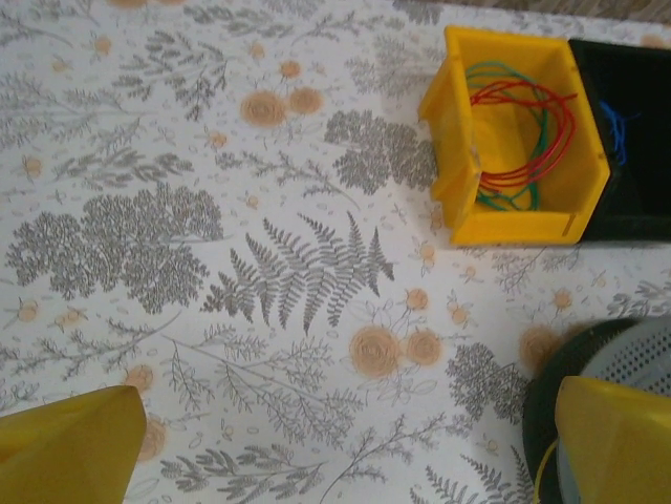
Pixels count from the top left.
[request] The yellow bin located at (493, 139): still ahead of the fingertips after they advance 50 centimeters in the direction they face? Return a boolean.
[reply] False
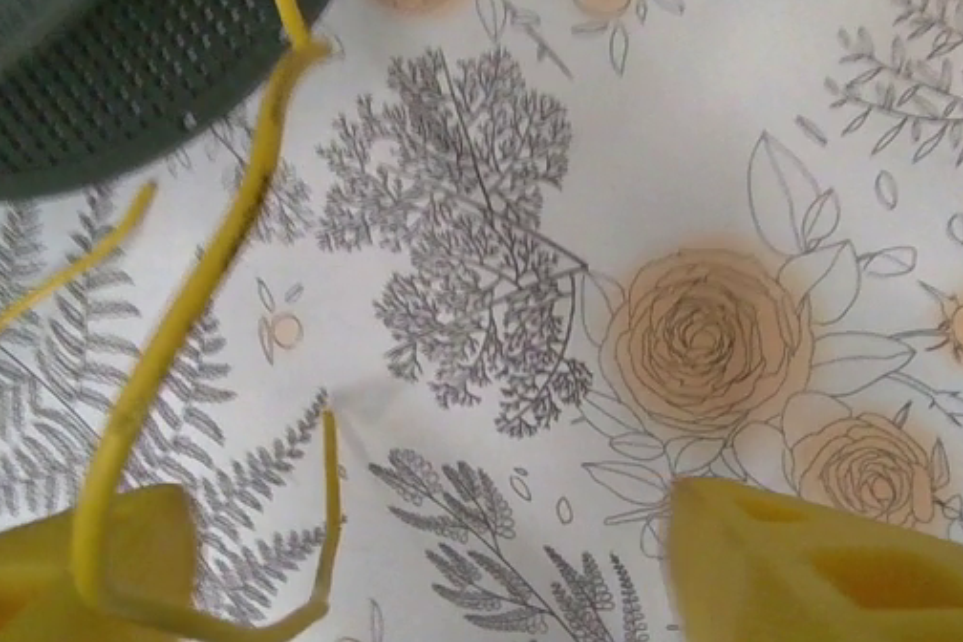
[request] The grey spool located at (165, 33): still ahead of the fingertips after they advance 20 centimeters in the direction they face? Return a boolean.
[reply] False
